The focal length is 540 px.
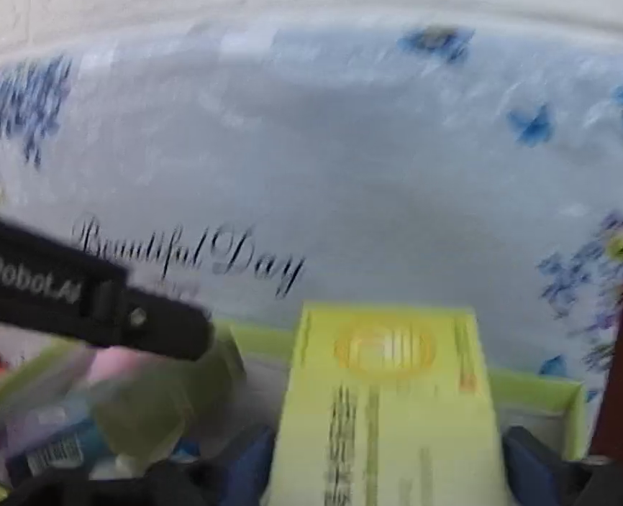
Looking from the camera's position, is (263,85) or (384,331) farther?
(263,85)

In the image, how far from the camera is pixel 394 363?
0.14 m

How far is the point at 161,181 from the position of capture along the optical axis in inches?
11.57

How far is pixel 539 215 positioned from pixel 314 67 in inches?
4.84

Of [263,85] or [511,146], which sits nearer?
[511,146]

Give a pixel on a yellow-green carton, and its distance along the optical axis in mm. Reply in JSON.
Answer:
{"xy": [385, 443], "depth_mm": 124}

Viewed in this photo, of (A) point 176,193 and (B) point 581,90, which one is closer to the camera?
(B) point 581,90

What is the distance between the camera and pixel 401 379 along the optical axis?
0.457ft

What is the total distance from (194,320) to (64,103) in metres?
0.24

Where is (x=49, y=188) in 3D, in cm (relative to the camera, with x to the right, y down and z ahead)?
(-18.1, -4.7, 33.5)

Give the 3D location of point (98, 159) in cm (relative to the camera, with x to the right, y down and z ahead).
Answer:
(-13.2, -5.9, 30.9)

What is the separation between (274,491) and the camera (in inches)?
4.55

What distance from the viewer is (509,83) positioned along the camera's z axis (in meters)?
0.21

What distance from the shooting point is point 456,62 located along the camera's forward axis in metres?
0.21

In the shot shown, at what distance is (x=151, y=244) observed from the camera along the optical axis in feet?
1.02

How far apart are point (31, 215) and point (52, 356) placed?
0.12 m

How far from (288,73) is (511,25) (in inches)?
4.19

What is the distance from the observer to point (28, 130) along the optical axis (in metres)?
0.33
